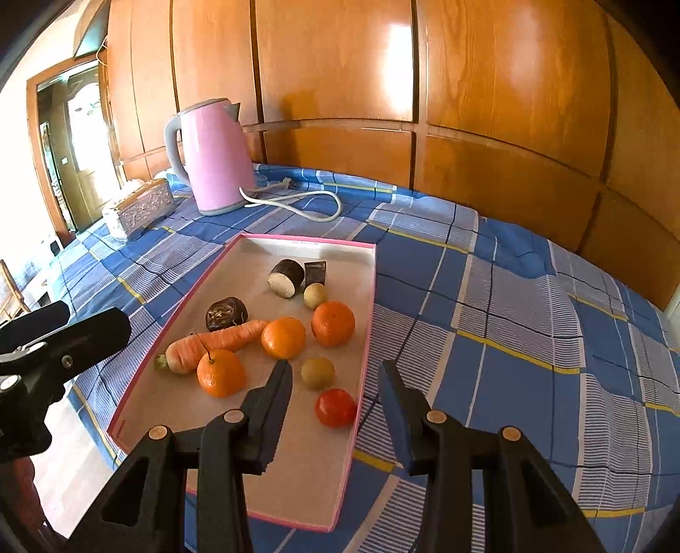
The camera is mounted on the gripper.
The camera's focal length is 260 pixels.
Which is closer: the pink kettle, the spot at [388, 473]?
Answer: That would be the spot at [388, 473].
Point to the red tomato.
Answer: [335, 407]
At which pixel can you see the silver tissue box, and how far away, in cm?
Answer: [138, 209], 45.0 cm
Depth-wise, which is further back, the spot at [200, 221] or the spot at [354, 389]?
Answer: I'd go with the spot at [200, 221].
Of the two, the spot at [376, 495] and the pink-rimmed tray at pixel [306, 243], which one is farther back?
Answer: It's the pink-rimmed tray at pixel [306, 243].
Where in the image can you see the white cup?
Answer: I don't see any white cup in this image.
